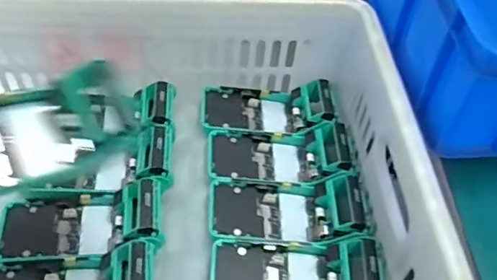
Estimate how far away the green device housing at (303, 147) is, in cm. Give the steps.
Edge pixels: (207, 160), (350, 147)
Actual size ≈ 16.9 cm
Size in pixels = √((350 - 207)² + (160 - 147)²) = 144 px
Focal length ≈ 500 px
Depth = focal length · actual size / size in pixels = 500 · 16.9 / 144 = 58.7 cm
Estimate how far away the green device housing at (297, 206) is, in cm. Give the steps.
Edge pixels: (210, 214), (363, 204)
Actual size ≈ 16.7 cm
Size in pixels = √((363 - 210)² + (214 - 204)²) = 153 px
Depth = focal length · actual size / size in pixels = 500 · 16.7 / 153 = 54.6 cm
